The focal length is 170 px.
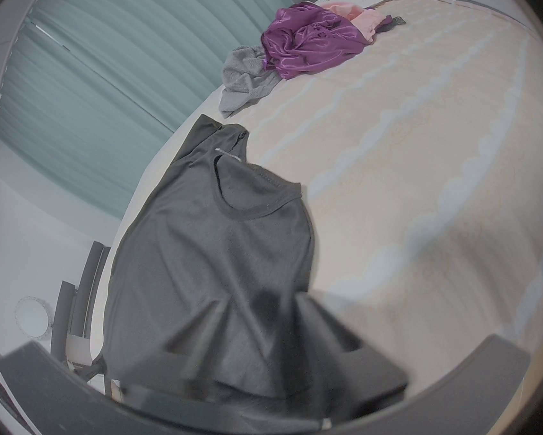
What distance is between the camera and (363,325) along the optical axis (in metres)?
0.074

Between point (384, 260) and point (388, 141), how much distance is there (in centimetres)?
9.0

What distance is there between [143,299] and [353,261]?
0.287 metres

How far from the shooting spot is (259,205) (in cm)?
14.6

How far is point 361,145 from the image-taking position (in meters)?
0.121

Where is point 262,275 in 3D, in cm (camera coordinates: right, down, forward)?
(-0.6, 4.1, 11.5)

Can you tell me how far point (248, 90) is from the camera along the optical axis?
0.959ft

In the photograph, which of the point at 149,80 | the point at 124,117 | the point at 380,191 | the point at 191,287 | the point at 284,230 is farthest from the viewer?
the point at 124,117

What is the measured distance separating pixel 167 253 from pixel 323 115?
0.881ft

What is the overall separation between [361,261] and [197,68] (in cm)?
167.5

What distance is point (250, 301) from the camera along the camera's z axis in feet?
0.358

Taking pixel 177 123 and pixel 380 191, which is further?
pixel 177 123

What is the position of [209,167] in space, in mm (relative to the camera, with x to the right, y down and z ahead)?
(-99, -80, 248)

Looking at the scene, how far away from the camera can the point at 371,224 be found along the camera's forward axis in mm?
95

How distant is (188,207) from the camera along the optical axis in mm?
232

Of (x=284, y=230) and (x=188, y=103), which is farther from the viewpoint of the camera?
(x=188, y=103)

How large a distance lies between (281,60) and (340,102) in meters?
0.179

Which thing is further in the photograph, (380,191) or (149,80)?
(149,80)

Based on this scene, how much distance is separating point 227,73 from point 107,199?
254.1cm

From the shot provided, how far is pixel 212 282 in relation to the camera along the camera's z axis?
138mm

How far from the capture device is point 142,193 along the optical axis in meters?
0.642

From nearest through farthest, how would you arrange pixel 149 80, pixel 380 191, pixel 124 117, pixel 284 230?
pixel 380 191 → pixel 284 230 → pixel 149 80 → pixel 124 117

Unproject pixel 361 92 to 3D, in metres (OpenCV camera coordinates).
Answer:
(0.102, -0.134, 0.143)
